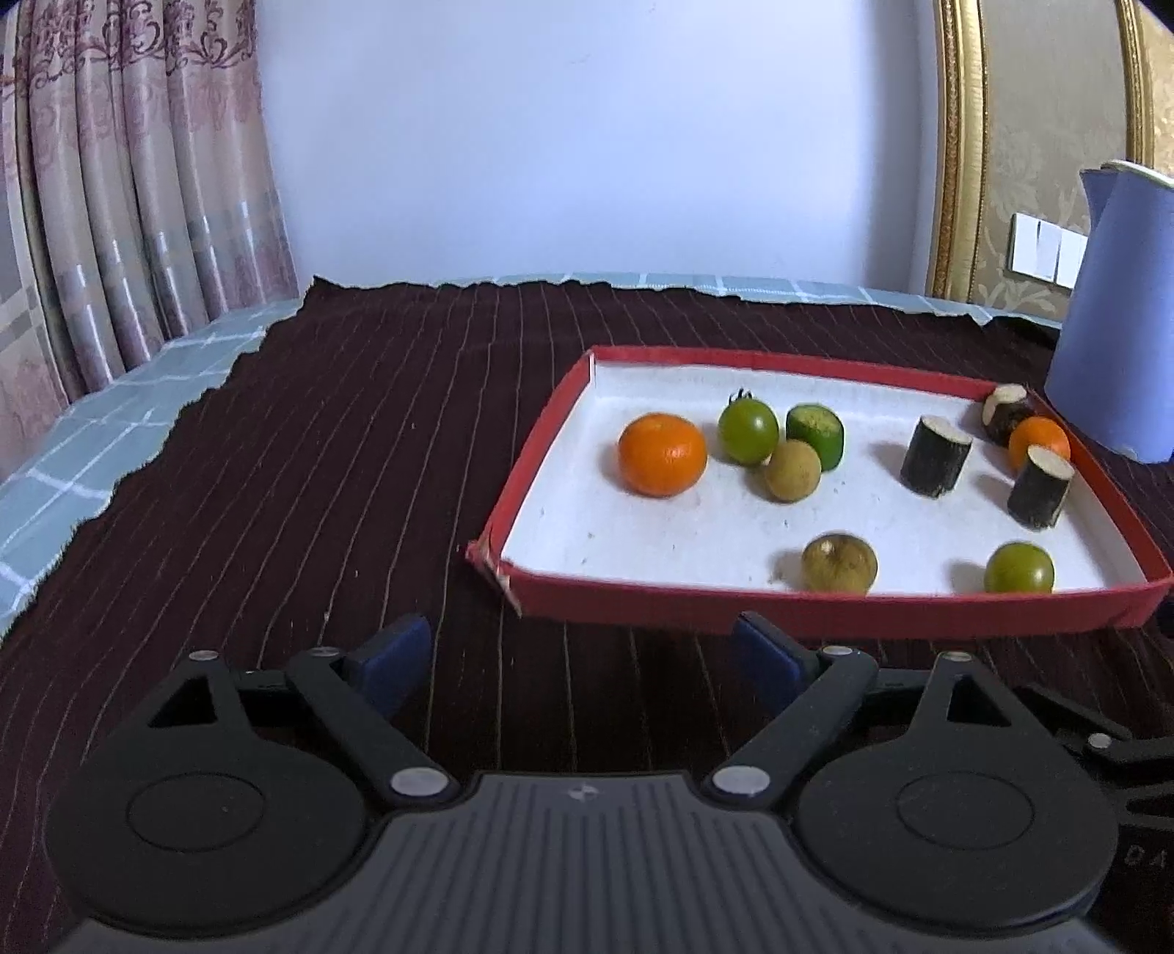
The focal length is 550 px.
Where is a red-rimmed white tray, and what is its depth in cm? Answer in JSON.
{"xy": [572, 548], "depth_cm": 23.7}
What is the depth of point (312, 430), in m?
0.34
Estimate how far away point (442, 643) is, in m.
0.20
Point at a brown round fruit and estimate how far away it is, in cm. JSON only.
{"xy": [792, 472], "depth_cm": 24.5}
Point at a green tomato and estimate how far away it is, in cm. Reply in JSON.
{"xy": [748, 425], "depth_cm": 26.8}
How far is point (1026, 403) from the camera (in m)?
0.26
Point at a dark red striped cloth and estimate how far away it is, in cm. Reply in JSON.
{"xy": [315, 498], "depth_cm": 27.9}
